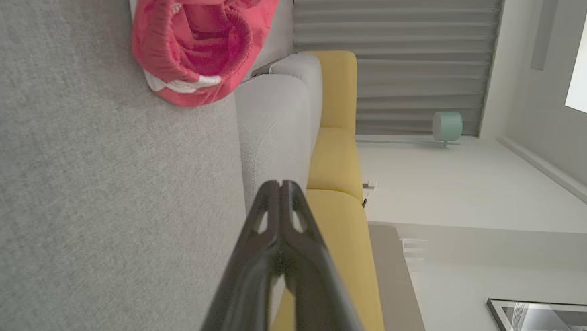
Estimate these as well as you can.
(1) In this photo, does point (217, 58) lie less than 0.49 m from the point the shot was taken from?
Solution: Yes.
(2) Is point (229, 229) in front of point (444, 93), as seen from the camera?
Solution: Yes.
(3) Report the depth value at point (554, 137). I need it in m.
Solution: 2.8
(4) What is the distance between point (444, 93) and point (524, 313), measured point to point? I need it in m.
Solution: 2.5
